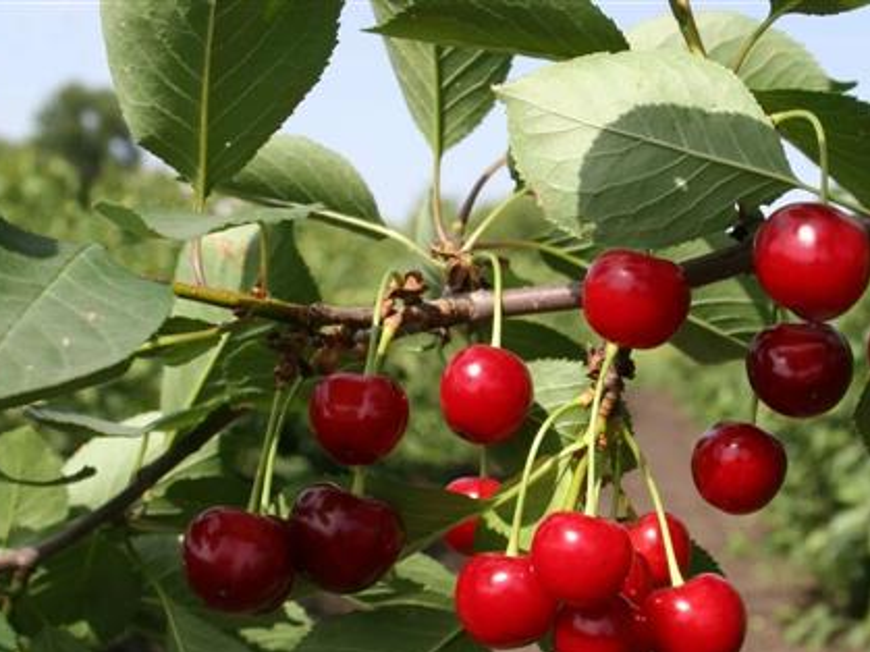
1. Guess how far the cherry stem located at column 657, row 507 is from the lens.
0.377 metres
